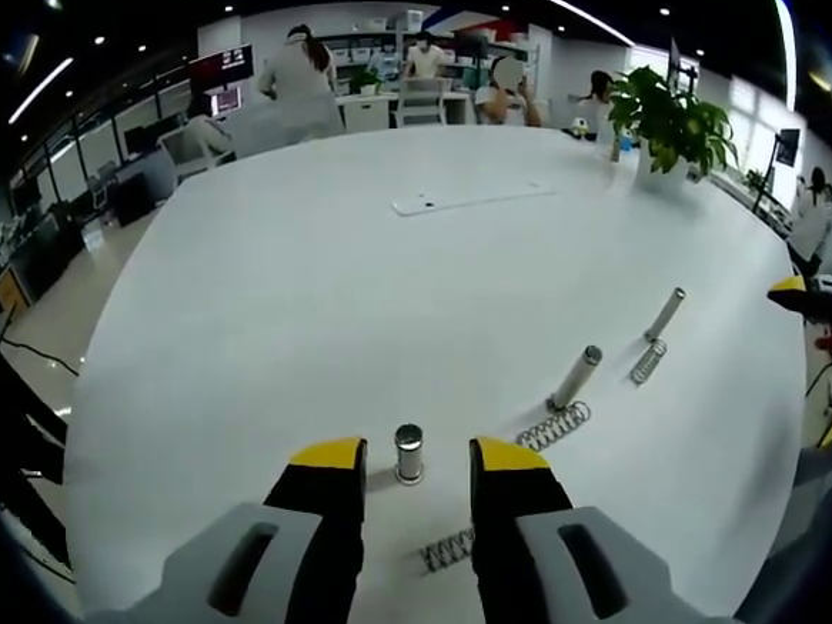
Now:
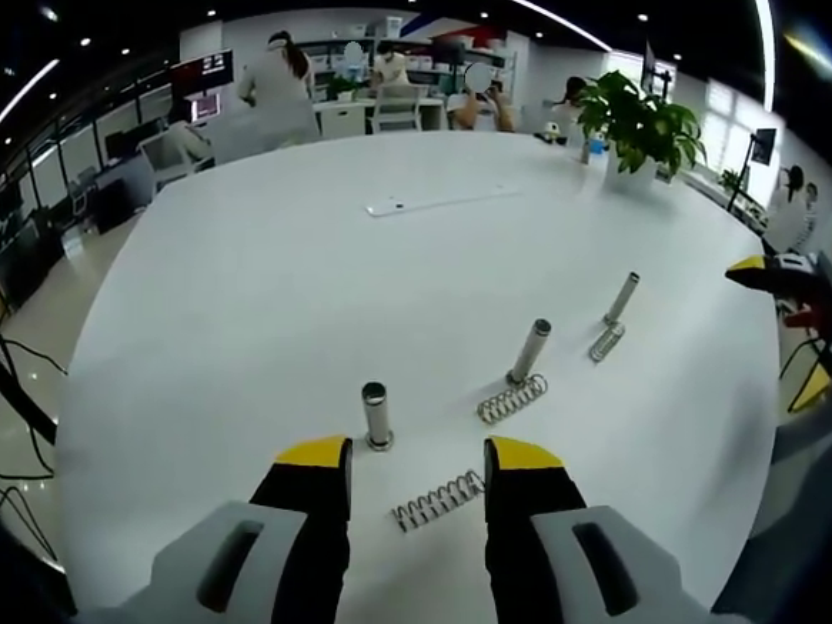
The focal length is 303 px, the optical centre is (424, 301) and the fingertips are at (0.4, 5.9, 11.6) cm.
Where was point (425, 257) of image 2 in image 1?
[457, 262]
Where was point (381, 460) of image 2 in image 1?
[410, 494]
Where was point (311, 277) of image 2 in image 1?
[334, 282]
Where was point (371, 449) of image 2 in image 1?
[400, 482]
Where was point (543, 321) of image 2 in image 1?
[593, 349]
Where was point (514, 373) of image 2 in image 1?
[556, 399]
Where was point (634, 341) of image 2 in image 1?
[673, 360]
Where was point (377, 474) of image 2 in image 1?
[405, 508]
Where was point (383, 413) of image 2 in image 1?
[417, 453]
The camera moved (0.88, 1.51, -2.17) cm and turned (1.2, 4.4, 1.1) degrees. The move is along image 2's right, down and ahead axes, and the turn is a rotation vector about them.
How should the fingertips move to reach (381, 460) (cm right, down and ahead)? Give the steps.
Same point in image 1: (410, 494)
Lens distortion: too large to triangulate
Estimated depth ≈ 16.1 cm
Right of the camera ≈ -2.5 cm
Down from the camera ≈ 9.4 cm
From the fingertips = (right, down, depth) − fingertips = (-2.5, 9.4, 16.1) − (0.4, 5.9, 11.6) = (-2.9, 3.5, 4.5) cm
Between the fingers? no
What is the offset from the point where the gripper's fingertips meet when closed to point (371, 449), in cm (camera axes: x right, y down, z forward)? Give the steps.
Same point in image 1: (400, 482)
Lens distortion: too large to triangulate
Estimated depth ≈ 16.6 cm
Right of the camera ≈ -3.2 cm
Down from the camera ≈ 8.9 cm
From the fingertips = (right, down, depth) − fingertips = (-3.2, 8.9, 16.6) − (0.4, 5.9, 11.6) = (-3.6, 3.0, 5.0) cm
Between the fingers? no
